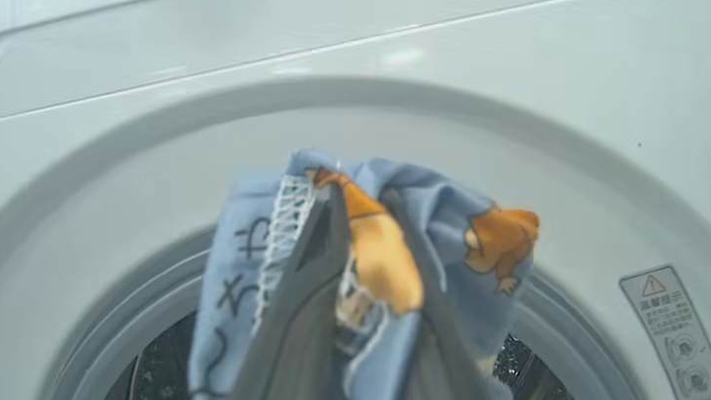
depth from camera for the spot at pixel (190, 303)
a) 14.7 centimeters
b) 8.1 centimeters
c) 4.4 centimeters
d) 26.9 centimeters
d)
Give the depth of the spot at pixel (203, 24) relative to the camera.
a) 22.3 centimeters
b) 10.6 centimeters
a)
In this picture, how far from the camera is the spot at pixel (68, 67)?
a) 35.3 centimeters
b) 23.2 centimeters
b)
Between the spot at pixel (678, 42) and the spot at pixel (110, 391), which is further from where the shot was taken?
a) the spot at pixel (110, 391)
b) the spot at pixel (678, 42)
a)
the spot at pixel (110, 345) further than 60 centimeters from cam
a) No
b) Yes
a)
